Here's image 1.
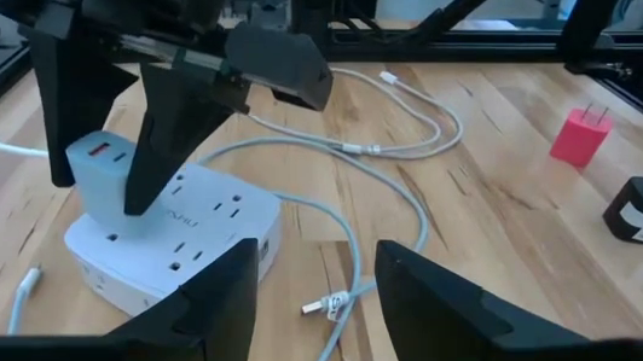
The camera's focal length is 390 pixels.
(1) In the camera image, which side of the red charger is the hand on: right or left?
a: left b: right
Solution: a
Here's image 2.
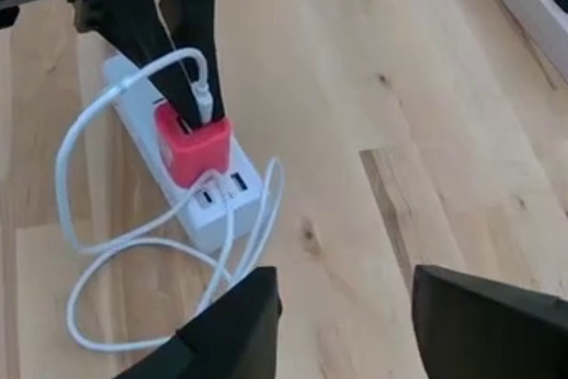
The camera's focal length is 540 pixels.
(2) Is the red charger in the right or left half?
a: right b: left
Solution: b
